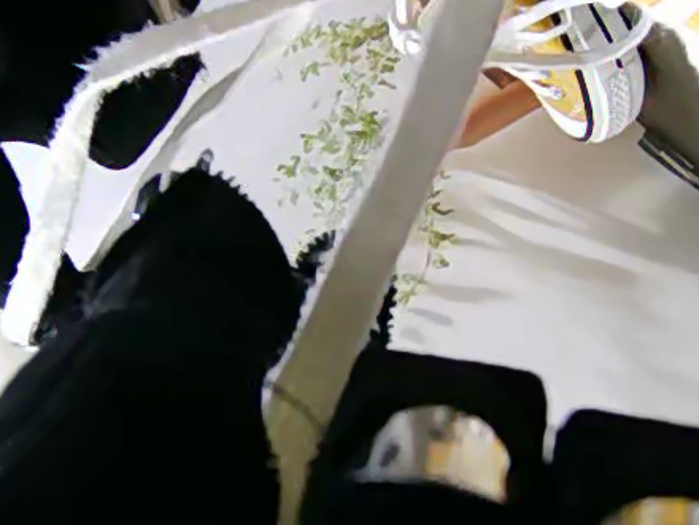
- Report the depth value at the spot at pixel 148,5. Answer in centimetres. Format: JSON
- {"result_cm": 23.1}
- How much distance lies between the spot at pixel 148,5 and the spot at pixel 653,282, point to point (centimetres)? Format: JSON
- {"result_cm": 35.7}
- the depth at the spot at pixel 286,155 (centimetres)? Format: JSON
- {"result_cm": 64.2}
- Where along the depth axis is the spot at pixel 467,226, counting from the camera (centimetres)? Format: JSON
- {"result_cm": 55.7}
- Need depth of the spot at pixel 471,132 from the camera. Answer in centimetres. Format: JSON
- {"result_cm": 58.5}
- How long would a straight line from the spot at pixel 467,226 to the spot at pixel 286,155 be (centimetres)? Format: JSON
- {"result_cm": 15.9}
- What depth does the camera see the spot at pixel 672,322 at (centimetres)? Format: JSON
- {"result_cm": 47.8}
